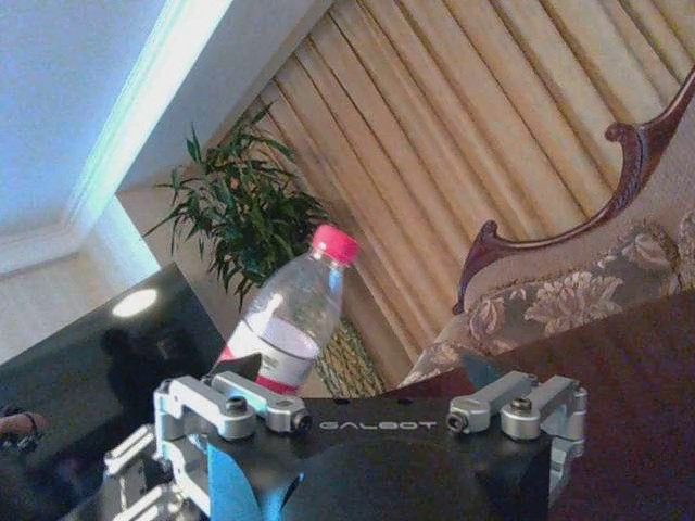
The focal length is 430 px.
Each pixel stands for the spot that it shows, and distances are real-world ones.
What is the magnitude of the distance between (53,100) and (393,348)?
7.830 ft

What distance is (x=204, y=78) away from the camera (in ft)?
7.203

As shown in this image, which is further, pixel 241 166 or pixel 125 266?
pixel 125 266

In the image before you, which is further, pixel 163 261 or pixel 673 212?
pixel 163 261

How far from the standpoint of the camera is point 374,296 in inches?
111.85

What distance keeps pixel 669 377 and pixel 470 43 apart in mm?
2080

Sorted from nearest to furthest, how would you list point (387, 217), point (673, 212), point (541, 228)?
point (673, 212)
point (541, 228)
point (387, 217)

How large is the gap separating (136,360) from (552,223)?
2344 mm

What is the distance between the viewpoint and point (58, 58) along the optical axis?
1834 millimetres

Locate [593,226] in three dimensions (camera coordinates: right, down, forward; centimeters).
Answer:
(92.7, -13.6, 156.2)

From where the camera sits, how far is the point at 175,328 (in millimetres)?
2440

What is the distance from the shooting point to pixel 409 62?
225.5 centimetres

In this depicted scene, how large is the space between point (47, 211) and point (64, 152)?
2.215 ft

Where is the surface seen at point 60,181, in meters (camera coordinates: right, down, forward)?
(-1.807, -0.519, 2.686)

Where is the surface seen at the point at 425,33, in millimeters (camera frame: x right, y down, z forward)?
(421, -1182, 2166)

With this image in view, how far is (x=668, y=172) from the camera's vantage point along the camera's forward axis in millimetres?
1386

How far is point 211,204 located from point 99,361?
1065 mm

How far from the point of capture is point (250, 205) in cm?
224.3

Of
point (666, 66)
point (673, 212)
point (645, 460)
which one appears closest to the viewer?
point (645, 460)

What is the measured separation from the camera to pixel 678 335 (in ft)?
1.410

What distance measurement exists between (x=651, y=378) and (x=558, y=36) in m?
1.938

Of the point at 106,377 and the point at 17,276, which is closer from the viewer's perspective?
the point at 106,377

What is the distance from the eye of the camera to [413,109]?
232.3 centimetres
